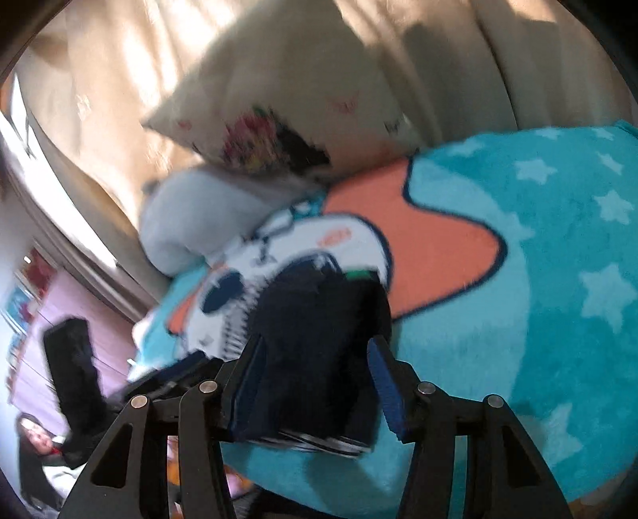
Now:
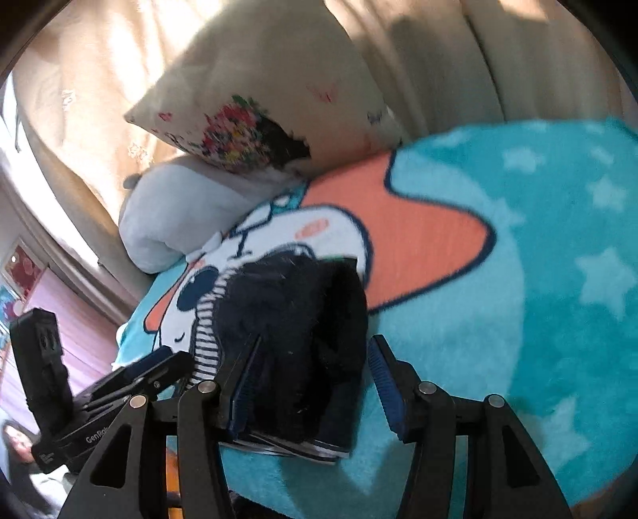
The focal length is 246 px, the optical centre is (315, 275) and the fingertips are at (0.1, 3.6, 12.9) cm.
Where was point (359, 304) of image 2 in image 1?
[384, 316]
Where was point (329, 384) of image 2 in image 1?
[356, 386]
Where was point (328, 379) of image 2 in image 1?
[355, 381]
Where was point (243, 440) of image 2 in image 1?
[271, 437]
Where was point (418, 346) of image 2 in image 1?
[433, 353]
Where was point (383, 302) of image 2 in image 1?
[403, 311]
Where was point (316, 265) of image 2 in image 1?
[339, 274]
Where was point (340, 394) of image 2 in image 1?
[365, 395]
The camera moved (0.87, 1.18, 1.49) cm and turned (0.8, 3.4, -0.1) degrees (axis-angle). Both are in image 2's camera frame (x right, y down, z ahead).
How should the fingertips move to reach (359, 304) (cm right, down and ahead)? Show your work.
Match in image 1: (384, 316)
Lens distortion: too large to triangulate
Depth ≈ 13.8 cm
Right of the camera = (x - centre x) * depth / focal length = (359 - 315) * 13.8 / 246 = 2.5 cm
Down from the camera = (y - centre y) * depth / focal length = (304 - 275) * 13.8 / 246 = 1.6 cm
From the fingertips = (right, down, depth) - fingertips = (2.5, 1.6, 13.8) - (0.1, 3.6, 12.9) = (2.4, -2.0, 0.9) cm
If I closed now, would that point be between the fingertips? maybe
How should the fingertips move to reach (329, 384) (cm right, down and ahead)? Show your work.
Match in image 1: (356, 386)
Lens distortion: too large to triangulate
Depth ≈ 12.0 cm
Right of the camera ≈ 0.7 cm
Down from the camera ≈ 5.7 cm
From the fingertips = (right, down, depth) - fingertips = (0.7, 5.7, 12.0) - (0.1, 3.6, 12.9) = (0.6, 2.1, -0.9) cm
If I closed now, would that point be between the fingertips? maybe
